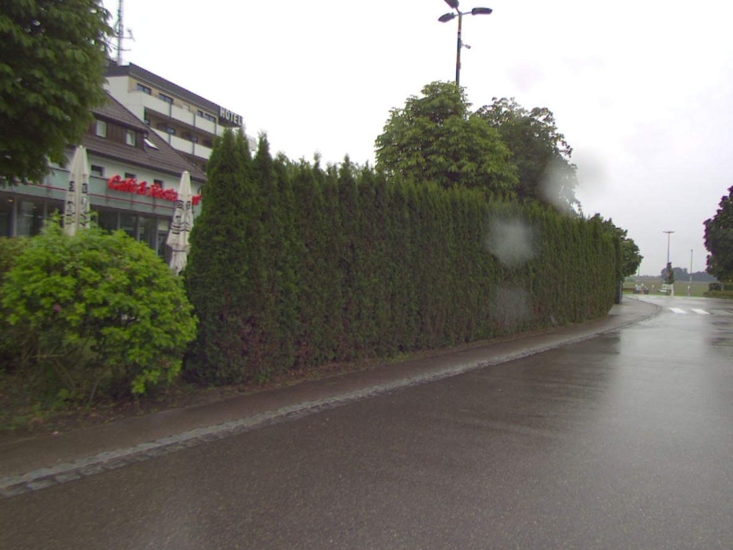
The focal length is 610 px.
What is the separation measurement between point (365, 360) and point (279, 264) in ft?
7.53

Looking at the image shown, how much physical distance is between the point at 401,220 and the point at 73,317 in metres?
5.61

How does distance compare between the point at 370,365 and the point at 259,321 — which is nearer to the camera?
the point at 259,321

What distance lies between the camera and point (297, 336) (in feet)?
27.2

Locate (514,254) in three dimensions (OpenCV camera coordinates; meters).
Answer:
(3.31, -0.44, 13.60)

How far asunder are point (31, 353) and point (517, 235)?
408 inches

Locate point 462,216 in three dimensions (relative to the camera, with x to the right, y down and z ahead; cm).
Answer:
(185, -108, 1176)

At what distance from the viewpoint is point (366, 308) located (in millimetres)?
9342

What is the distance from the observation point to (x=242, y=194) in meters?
7.45

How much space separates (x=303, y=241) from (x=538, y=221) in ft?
27.3

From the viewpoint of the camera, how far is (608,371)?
894cm

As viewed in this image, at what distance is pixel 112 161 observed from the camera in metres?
34.8

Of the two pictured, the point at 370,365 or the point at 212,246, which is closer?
the point at 212,246

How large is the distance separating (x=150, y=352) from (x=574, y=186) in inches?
948

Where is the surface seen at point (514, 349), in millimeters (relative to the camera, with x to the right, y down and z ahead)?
(2692, 1311, 11107)

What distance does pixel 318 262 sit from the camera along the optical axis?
8510mm

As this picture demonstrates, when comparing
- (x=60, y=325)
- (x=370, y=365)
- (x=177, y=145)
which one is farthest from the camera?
(x=177, y=145)

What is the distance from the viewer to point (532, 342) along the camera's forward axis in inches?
480

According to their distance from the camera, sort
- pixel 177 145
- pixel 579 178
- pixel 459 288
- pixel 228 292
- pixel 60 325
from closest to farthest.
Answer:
pixel 60 325
pixel 228 292
pixel 459 288
pixel 579 178
pixel 177 145

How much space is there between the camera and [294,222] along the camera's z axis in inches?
324

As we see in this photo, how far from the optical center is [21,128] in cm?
950

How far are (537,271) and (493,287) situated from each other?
2295 mm
